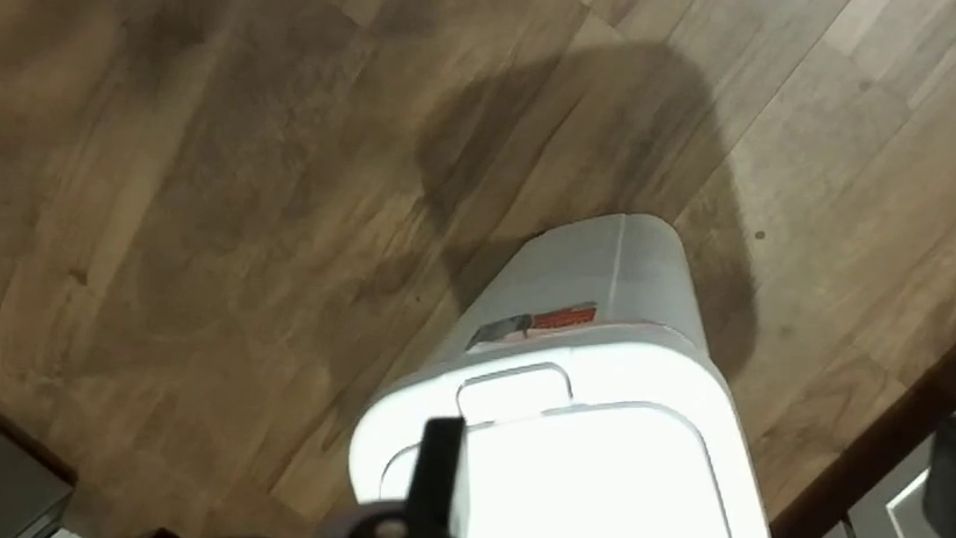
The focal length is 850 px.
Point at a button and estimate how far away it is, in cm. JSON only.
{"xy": [514, 393], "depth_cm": 63.3}
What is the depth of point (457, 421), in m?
0.150
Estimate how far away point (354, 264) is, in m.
1.233
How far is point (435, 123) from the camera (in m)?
1.138
